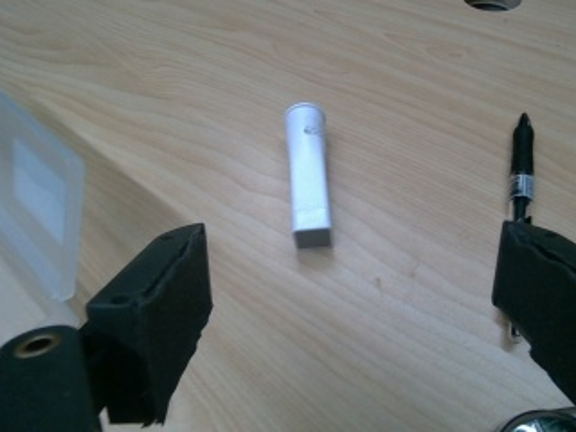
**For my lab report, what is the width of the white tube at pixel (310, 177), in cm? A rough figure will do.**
2 centimeters

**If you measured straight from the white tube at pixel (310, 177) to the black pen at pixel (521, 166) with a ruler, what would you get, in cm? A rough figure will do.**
12 centimeters

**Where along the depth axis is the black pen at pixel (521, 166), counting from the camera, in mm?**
215 millimeters

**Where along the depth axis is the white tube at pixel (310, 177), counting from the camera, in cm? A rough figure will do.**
20 centimeters

